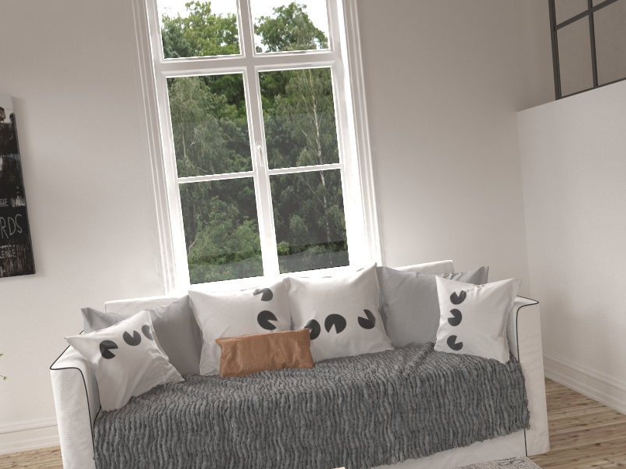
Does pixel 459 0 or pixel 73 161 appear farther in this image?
pixel 459 0

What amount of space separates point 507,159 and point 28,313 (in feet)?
9.09

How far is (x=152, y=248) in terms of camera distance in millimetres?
3663

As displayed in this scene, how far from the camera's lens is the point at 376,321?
3112 mm

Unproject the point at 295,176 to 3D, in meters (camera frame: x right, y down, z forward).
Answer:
(-0.10, -0.34, 3.99)

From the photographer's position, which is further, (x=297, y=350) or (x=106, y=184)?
(x=106, y=184)

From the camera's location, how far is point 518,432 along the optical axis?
111 inches

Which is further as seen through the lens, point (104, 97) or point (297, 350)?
point (104, 97)

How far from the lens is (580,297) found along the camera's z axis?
3.51m

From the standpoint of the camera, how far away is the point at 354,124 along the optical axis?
152 inches

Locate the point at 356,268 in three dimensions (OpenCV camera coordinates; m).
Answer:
(0.26, 0.20, 4.04)

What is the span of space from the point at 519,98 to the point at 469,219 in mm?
763

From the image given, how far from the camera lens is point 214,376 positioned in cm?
291

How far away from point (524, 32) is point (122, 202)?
2.46 m

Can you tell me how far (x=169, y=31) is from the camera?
3838 millimetres

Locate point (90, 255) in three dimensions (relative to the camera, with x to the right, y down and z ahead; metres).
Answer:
(-1.16, 0.11, 3.61)

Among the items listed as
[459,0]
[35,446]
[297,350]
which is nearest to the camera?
[297,350]

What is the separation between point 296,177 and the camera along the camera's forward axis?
3.99 metres

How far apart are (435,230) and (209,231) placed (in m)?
1.29

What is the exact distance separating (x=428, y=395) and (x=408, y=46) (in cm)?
205

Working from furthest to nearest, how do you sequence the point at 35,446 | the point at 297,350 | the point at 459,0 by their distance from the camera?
1. the point at 459,0
2. the point at 35,446
3. the point at 297,350

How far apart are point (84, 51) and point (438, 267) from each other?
2.12 metres

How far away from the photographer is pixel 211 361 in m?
2.97
